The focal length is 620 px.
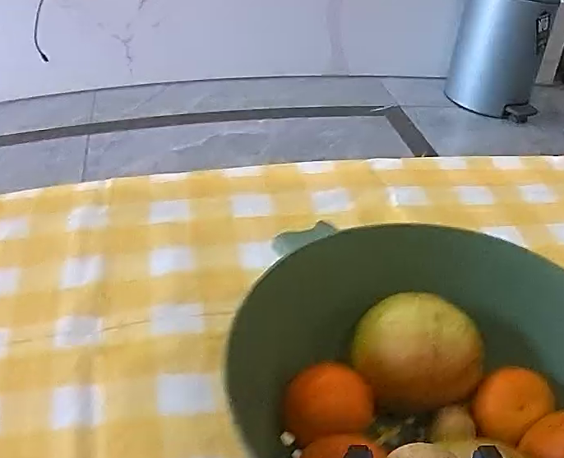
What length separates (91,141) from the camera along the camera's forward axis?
4.566 ft

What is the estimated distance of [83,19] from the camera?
4.843 ft

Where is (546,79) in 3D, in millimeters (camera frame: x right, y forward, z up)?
(835, 1841, 514)

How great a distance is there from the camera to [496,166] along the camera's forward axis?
1.790 ft

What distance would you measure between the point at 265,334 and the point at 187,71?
1459 mm

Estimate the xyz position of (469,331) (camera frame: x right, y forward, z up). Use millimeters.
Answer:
(93, 295, -51)

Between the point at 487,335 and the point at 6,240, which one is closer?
the point at 487,335

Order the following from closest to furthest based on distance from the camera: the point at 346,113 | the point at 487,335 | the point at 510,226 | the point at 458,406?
the point at 458,406 < the point at 487,335 < the point at 510,226 < the point at 346,113

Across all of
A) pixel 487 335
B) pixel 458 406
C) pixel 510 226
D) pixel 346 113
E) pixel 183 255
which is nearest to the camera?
pixel 458 406

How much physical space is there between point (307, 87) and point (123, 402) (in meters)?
1.44

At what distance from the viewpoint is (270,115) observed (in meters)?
1.52

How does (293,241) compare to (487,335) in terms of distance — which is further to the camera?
(487,335)

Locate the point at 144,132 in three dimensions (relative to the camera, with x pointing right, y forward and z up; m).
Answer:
(-0.331, 1.424, 0.230)

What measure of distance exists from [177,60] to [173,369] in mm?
1396

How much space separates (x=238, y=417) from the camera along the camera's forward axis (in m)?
0.22

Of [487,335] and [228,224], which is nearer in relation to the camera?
[487,335]

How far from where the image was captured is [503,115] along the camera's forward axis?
1622mm

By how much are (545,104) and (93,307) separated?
5.582ft

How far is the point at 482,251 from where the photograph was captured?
0.32m

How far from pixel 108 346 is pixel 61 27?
1.36 m

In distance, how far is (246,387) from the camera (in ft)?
0.82

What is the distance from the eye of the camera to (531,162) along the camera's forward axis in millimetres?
561

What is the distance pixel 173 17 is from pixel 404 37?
0.65m
